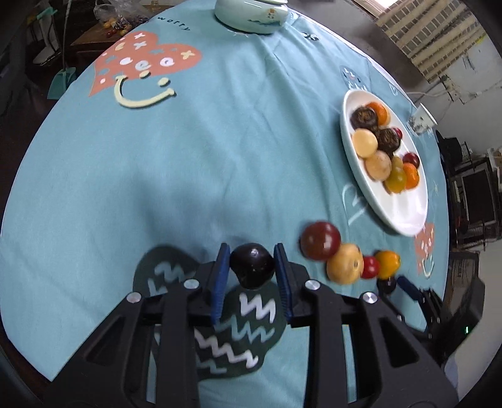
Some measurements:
The dark plum at column 251, row 265 has a width of 0.027 metres.
